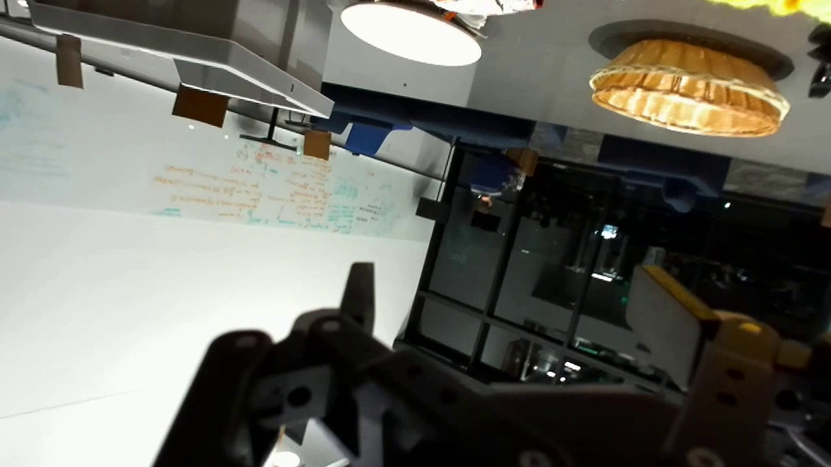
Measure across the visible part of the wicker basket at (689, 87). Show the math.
Physical size ≈ 21.4 cm
Edge pixels: (603, 68), (787, 112)
Apparent size = √((787 - 603)² + (112 - 68)²) = 189 px
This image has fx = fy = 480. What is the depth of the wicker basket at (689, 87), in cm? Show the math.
Distance = focal length · physical size / apparent size = 480 · 21.4 / 189 = 54.3 cm
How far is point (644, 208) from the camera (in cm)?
519.9
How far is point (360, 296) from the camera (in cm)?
13.2
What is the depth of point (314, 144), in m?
4.510
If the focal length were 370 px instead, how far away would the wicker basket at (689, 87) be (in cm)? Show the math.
Distance = focal length · physical size / apparent size = 370 · 21.4 / 189 = 41.9 cm
